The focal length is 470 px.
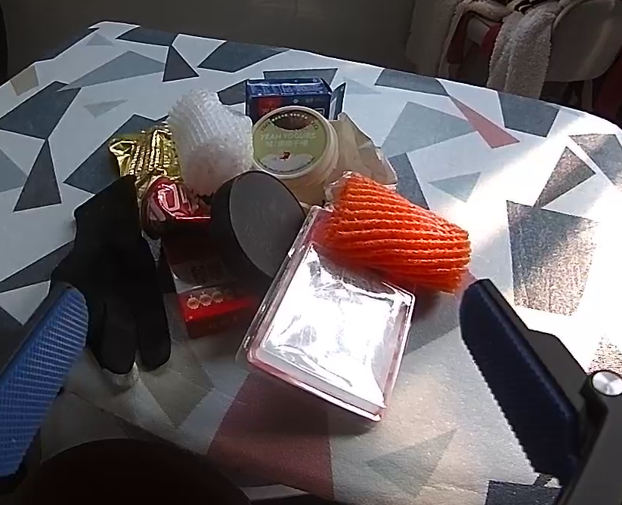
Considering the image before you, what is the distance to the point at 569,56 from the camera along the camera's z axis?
0.884 m

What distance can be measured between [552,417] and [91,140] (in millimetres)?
538

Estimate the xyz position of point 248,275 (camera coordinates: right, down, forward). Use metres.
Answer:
(-0.044, 0.017, 0.330)

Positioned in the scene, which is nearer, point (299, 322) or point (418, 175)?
point (299, 322)

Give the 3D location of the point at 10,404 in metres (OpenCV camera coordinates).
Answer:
(-0.057, 0.033, 0.074)

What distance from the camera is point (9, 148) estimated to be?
18.47 inches

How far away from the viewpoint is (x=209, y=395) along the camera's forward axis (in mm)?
304

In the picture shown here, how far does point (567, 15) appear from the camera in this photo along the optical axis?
80.6cm

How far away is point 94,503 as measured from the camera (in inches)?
17.59

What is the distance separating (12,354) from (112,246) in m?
0.302

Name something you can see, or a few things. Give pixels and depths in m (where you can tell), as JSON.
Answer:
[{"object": "orange foam net", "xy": [391, 238]}, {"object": "dark round lid", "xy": [264, 221], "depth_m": 0.346}, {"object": "yoghurt tub", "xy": [292, 146], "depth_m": 0.411}, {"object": "small blue box", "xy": [286, 94], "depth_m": 0.433}, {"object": "clear plastic tray", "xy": [331, 340]}]

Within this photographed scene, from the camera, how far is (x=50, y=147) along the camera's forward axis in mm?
476

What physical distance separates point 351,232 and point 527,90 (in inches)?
31.68

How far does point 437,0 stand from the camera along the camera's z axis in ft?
3.691

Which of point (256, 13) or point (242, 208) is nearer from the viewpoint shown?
point (242, 208)

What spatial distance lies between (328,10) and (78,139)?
1019 mm

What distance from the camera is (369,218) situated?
0.345 m
